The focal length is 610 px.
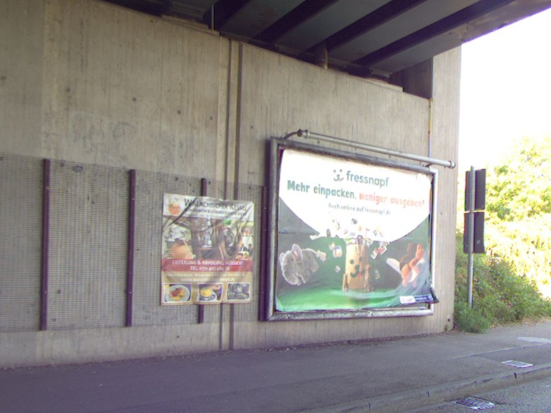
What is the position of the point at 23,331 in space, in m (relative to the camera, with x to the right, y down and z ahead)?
(-2.97, 1.43, 7.47)

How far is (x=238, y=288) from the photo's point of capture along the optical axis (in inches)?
362

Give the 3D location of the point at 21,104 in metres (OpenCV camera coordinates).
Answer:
(-2.96, -1.13, 7.65)

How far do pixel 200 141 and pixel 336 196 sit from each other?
101 inches

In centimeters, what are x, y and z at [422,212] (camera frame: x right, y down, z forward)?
(280, 9, 1143)

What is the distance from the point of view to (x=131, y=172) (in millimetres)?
8358

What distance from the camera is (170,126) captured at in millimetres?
8747

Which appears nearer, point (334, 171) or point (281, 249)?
point (281, 249)

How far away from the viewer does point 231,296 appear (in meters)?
9.12

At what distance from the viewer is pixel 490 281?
15.1 m

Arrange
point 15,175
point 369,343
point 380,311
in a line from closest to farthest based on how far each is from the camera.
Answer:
point 15,175
point 369,343
point 380,311

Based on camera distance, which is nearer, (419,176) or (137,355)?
(137,355)

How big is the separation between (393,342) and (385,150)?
309 cm

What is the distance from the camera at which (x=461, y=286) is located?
14571 millimetres

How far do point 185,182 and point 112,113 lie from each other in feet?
4.23

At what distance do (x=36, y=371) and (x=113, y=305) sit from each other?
1.31 metres

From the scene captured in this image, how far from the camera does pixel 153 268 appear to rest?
27.8 ft

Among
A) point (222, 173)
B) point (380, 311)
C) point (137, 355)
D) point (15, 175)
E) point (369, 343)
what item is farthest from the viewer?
point (380, 311)

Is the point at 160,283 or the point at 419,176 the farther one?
the point at 419,176

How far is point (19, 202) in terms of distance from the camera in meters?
7.56

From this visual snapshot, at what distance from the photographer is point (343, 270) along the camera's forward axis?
1020cm

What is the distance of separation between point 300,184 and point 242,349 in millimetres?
2648

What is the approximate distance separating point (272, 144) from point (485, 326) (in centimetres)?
595
